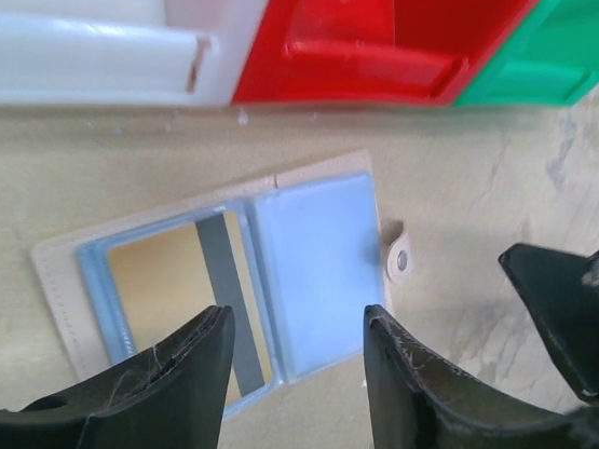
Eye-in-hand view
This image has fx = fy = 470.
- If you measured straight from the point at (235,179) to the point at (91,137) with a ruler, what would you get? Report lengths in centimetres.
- 6.0 cm.
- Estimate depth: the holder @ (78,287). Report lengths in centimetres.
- 17.8 cm.
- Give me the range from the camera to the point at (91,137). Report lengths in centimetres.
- 17.5 cm.
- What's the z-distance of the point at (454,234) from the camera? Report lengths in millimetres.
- 294 mm.
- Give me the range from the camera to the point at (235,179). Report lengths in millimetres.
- 208 mm.
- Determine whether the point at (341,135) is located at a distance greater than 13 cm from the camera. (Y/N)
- Y.
